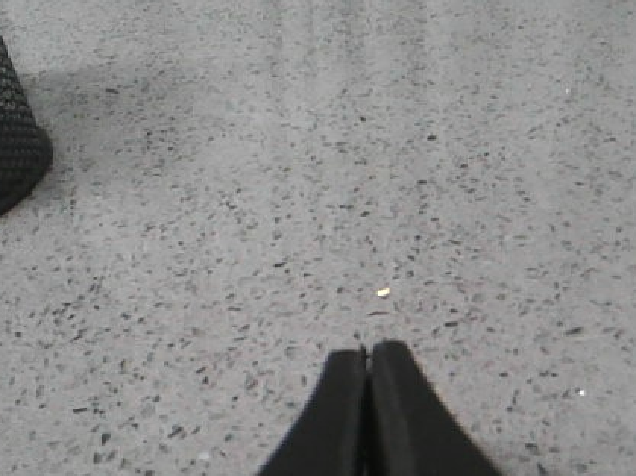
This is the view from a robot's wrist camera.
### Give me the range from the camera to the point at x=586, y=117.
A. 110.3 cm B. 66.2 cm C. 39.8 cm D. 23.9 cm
D. 23.9 cm

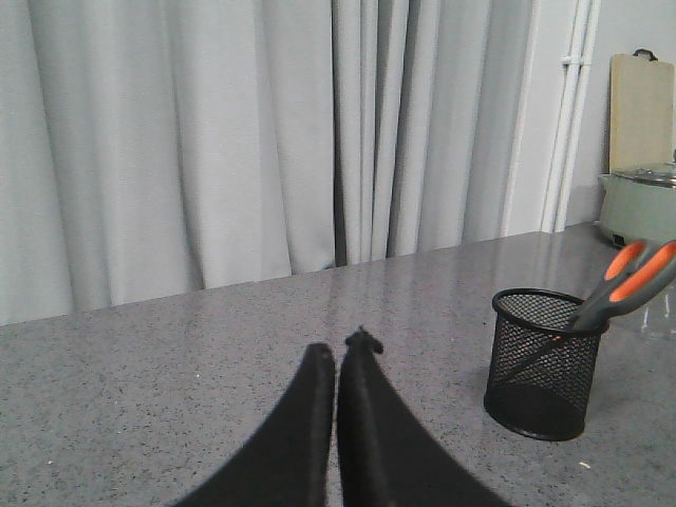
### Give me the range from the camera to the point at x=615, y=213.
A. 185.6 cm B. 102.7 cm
B. 102.7 cm

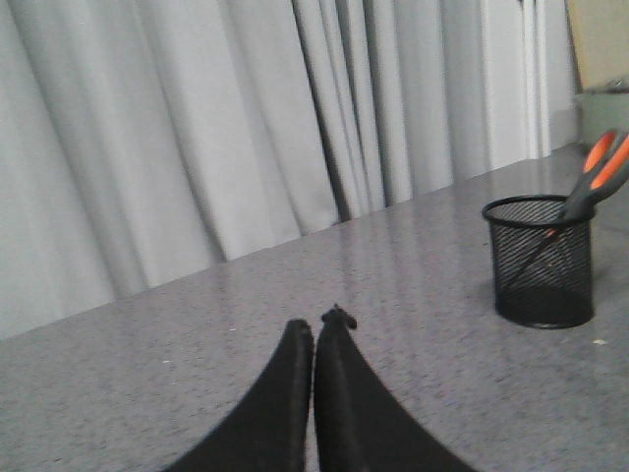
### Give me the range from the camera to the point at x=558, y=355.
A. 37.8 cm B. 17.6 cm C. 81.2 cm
A. 37.8 cm

